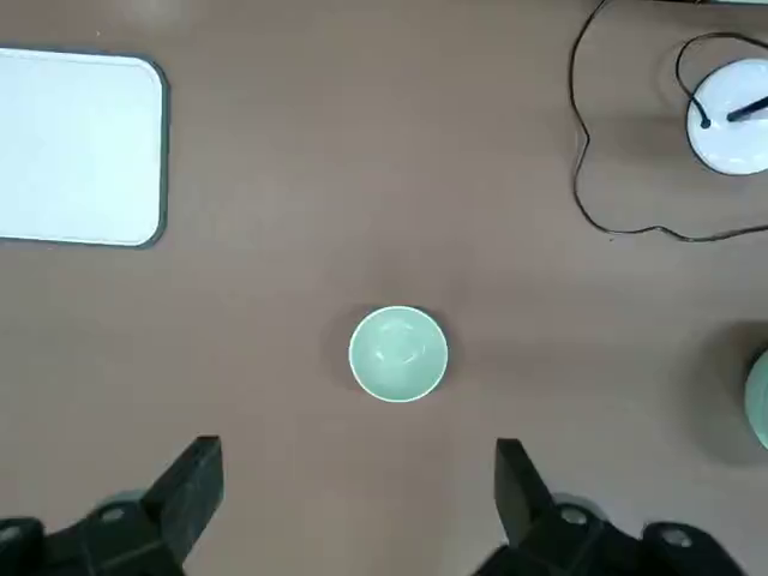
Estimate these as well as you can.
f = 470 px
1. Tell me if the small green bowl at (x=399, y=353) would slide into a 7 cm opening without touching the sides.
nope
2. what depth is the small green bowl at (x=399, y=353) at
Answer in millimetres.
approx. 617 mm
